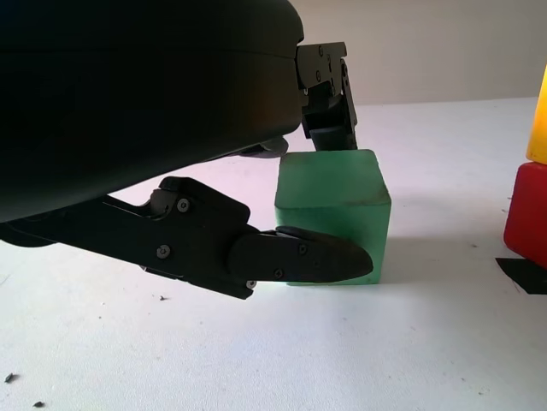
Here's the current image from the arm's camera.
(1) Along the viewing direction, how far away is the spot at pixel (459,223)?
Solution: 20.2 cm
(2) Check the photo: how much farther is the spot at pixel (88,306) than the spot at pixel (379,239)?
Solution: 3.2 cm
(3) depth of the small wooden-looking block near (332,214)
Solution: 12.2 cm
